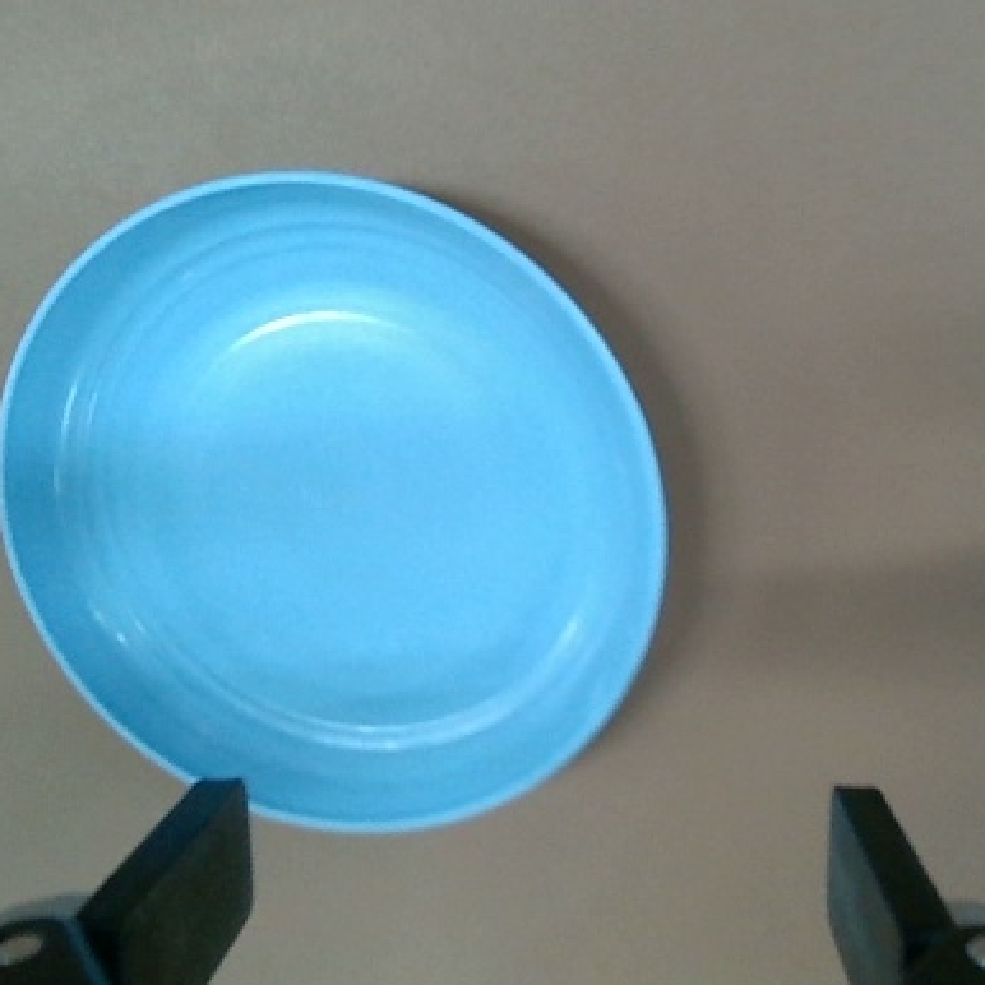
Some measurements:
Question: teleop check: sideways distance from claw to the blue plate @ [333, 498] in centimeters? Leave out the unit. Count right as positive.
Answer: -7

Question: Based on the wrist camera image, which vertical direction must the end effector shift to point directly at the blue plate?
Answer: up

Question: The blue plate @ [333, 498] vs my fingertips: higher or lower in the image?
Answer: higher

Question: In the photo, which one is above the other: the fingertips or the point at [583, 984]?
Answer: the fingertips

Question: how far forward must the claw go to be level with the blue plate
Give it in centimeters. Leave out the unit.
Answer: 14

